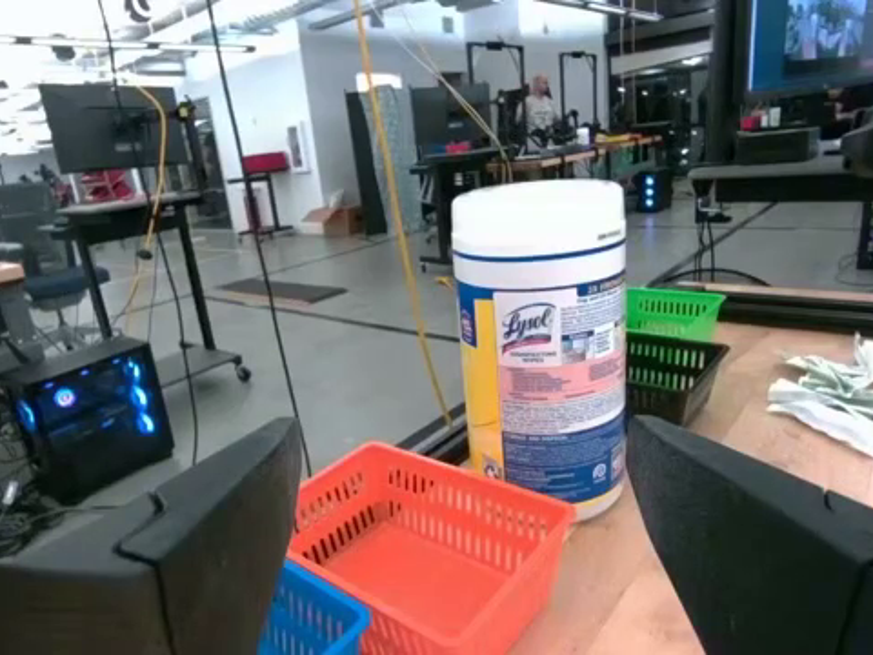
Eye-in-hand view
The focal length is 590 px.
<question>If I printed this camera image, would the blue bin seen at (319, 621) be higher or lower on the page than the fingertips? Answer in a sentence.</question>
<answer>In the camera image, the blue bin seen at (319, 621) appears lower than the fingertips.</answer>
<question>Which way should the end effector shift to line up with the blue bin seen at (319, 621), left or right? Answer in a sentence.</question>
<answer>The blue bin seen at (319, 621) is positioned to the gripper's left.</answer>
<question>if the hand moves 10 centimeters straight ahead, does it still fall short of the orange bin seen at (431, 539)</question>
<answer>yep</answer>
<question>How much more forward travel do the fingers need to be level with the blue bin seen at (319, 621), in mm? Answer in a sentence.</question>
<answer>The blue bin seen at (319, 621) lies ahead of the gripper tips, along the gripper axis, by 112 millimeters.</answer>
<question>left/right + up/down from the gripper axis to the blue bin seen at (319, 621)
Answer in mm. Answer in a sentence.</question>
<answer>The in-plane displacement from the gripper axis to the blue bin seen at (319, 621) amounts to 51 millimeters to the left and 161 millimeters down.</answer>
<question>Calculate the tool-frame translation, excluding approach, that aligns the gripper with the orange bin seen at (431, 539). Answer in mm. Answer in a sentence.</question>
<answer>The in-plane displacement from the gripper axis to the orange bin seen at (431, 539) amounts to 5 millimeters to the right and 198 millimeters down.</answer>
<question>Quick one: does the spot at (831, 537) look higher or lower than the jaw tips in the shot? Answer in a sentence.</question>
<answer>In the shot, the spot at (831, 537) appears lower than the jaw tips.</answer>
